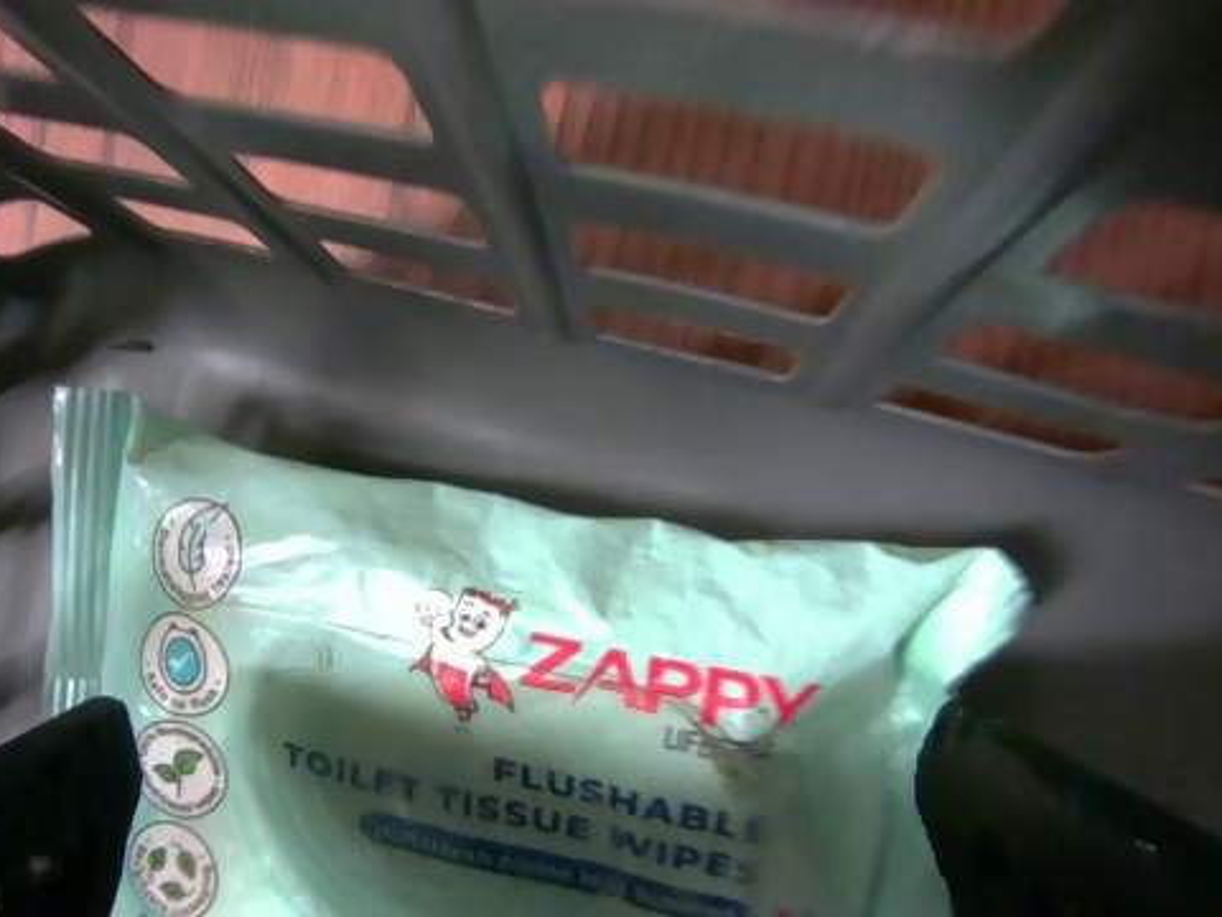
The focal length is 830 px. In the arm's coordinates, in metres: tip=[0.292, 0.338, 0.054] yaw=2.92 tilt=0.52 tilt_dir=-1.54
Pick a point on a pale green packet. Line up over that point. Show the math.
Pale green packet: pixel (500, 709)
Spot straight below the gripper: (514, 746)
Offset right in the image ~ -0.001 m
Offset up in the image ~ 0.004 m
Image right, in the arm's axes = (cos(yaw), sin(yaw)) = (cos(2.92), sin(2.92)) = (-0.976, 0.220)
Image up, in the arm's axes = (-sin(yaw), cos(yaw)) = (-0.220, -0.976)
Move = offset right * image right + offset up * image up = -0.001 * (-0.976, 0.220) + 0.004 * (-0.220, -0.976) = (0.000, -0.004) m
Target = tip + move = (0.292, 0.338) + (0.000, -0.004) = (0.292, 0.334) m
Length of the move = sqrt(0.000**2 + (-0.004)**2) = 0.004 m
Lined up before the move (within 0.02 m)? 0.004 < 0.02, so yes
